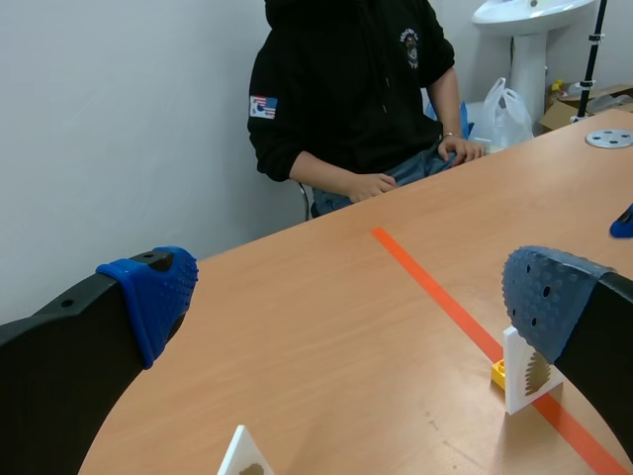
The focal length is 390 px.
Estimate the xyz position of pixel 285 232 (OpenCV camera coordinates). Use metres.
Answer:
(-0.058, -0.022, 0.654)

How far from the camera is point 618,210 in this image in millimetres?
521

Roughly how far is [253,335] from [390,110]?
27.89 inches

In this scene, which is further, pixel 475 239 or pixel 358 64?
pixel 358 64

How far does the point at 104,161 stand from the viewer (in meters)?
0.828

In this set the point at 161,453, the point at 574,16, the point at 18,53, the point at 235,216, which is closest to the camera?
the point at 161,453

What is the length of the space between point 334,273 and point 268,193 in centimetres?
64.8

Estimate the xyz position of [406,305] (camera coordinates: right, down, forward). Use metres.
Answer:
(0.104, 0.072, 0.463)

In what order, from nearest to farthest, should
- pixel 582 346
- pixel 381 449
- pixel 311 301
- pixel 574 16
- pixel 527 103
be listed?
1. pixel 582 346
2. pixel 381 449
3. pixel 311 301
4. pixel 574 16
5. pixel 527 103

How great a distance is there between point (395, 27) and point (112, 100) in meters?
0.656

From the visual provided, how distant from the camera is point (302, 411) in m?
0.380

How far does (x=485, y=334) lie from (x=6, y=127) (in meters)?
0.870

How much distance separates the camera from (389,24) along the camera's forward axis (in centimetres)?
90.5

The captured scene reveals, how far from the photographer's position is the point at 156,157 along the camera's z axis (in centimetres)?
89.4

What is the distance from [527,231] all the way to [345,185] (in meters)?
0.485

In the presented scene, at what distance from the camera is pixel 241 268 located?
1.949 feet

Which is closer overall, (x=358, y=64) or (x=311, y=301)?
(x=311, y=301)

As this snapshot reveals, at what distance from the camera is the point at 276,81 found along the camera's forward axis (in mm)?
916

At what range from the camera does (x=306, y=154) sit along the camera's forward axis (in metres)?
0.984

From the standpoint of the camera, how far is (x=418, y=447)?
0.329 m

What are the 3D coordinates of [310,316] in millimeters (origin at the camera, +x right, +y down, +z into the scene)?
(-12, 88, 482)

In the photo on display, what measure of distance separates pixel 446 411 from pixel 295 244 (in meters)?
0.343

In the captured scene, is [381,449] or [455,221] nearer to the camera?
[381,449]
